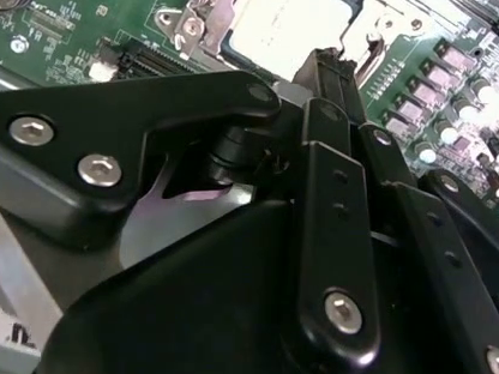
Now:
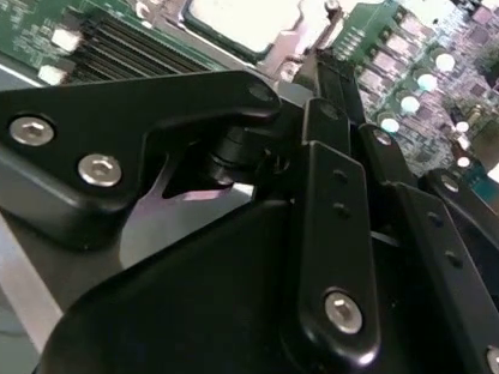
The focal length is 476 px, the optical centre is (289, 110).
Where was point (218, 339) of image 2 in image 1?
on the gripper
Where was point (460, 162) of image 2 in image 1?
[497, 192]
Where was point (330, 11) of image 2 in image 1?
[371, 43]
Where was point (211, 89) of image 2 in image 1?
on the gripper
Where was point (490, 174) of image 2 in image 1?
out of view
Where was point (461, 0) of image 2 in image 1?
out of view
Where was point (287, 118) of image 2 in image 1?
on the gripper
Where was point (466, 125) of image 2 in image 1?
out of view
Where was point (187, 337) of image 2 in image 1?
on the gripper
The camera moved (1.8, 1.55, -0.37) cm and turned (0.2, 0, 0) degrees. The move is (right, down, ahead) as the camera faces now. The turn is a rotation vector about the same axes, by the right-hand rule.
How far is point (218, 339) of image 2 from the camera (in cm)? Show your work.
In image 1: it moves with the camera, so can't triangulate
Depth by eye ≈ 6.0 cm
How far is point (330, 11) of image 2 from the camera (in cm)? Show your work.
In image 1: (371, 43)
Lens distortion: small
Without the rotation = (371, 43) rotated by (-0.2, 0, 0) degrees = (371, 45)
Disparity in x = 371 - 330 = 41 px
Pixels from centre = 371 - 289 = 82 px
Depth = (focal length · move right - pixels from centre · move ahead) / disparity = (476 · 1.8 - 82 · (-0.37)) / 41 = (856.8 - (-30.34)) / 41 = 887.14 / 41 = 21.6 cm
